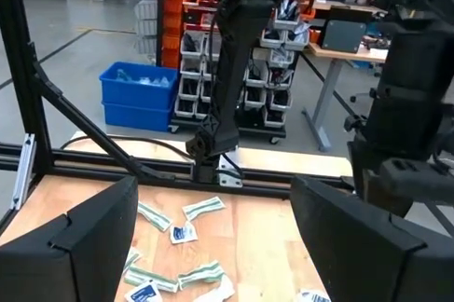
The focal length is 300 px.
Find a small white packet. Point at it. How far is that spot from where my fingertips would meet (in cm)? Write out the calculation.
Where the fingertips would meet: at (212, 188), depth ≈ 10.9 cm
Small white packet: at (184, 235), depth ≈ 56.2 cm
Forward = object depth - fingertip depth = 56.2 - 10.9 = 45.3 cm
Right of the fingertips ≈ -0.9 cm
Down from the fingertips ≈ 16.6 cm
Distance = √(forward² + right² + down²) = √(45.3² + (-0.9)² + 16.6²) = 48.3 cm
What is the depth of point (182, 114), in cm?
244.9
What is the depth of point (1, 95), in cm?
272.0
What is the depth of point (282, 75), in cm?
224.8
